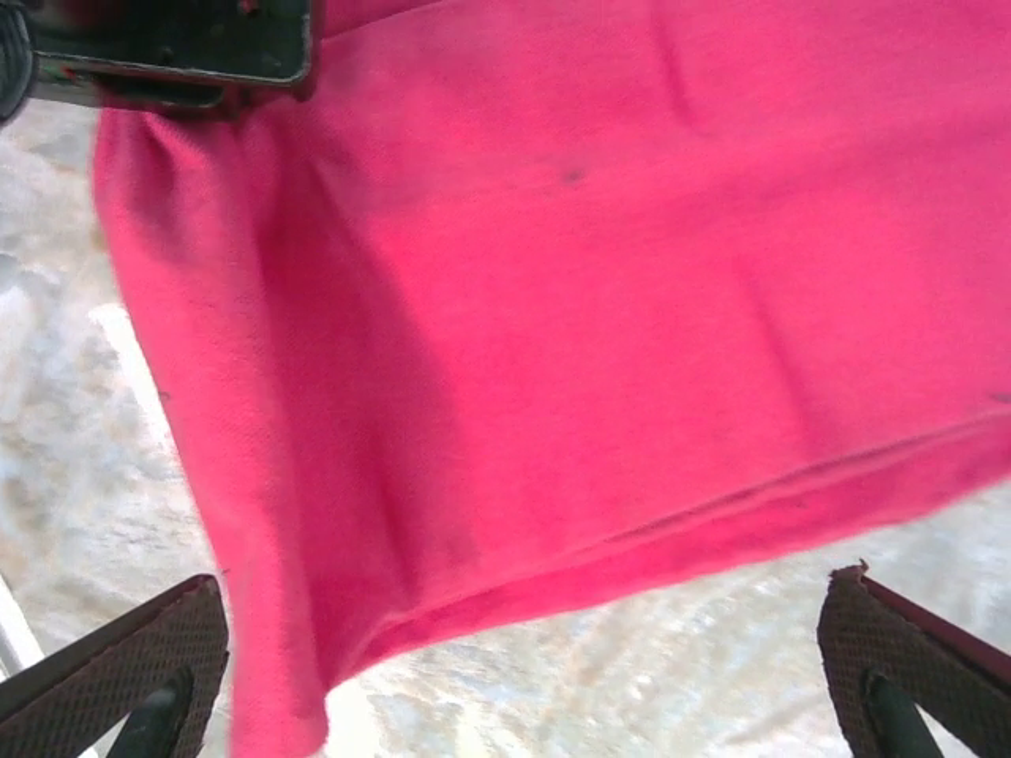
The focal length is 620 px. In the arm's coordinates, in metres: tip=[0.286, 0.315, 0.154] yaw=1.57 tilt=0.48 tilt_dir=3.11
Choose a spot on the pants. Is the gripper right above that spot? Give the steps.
Pants: at (601, 285)
Spot straight below the gripper: (514, 481)
Gap right in the image: about 0.034 m
Gap up in the image: about 0.075 m
Image right, in the arm's axes = (cos(yaw), sin(yaw)) = (cos(1.57), sin(1.57)) = (0.001, 1.000)
Image up, in the arm's axes = (-sin(yaw), cos(yaw)) = (-1.000, 0.001)
Move = gap right * image right + gap up * image up = 0.034 * (0.001, 1.000) + 0.075 * (-1.000, 0.001) = (-0.075, 0.034) m
Goal = tip + move = (0.286, 0.315) + (-0.075, 0.034) = (0.211, 0.349) m
Distance to move = sqrt((-0.075)^2 + 0.034^2) = 0.082 m
Lined up (within 0.02 m)? 0.082 >= 0.02, so no
